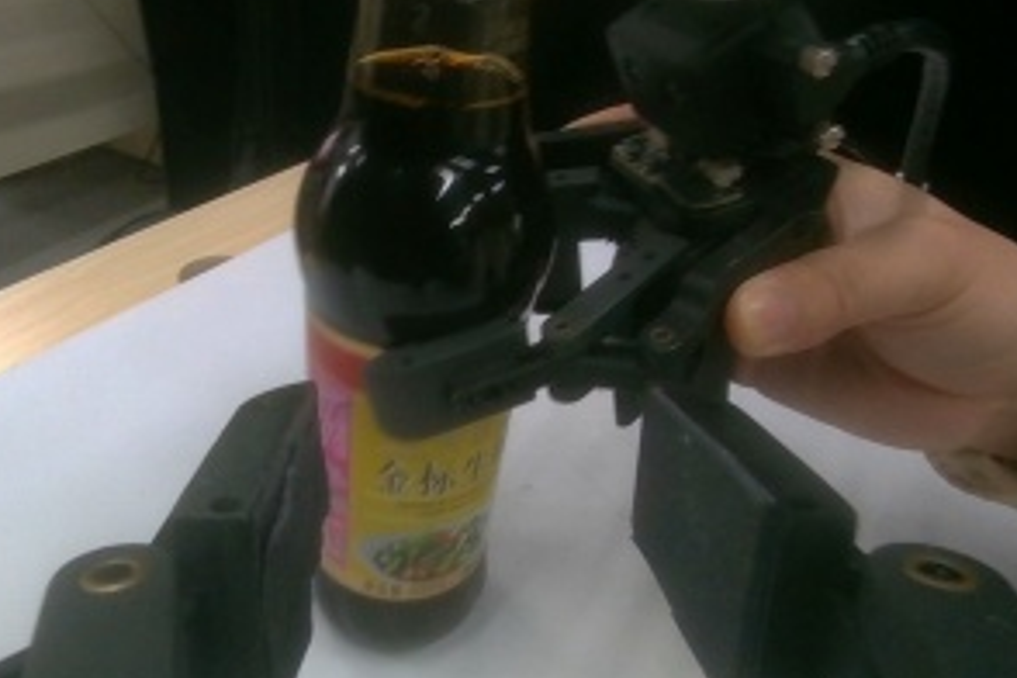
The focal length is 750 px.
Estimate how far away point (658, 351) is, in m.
0.163
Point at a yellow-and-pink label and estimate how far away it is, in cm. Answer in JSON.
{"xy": [409, 489], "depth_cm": 20.8}
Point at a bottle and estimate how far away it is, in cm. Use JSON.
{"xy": [427, 230], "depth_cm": 16.6}
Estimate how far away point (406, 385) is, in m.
0.169
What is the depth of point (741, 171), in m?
0.186
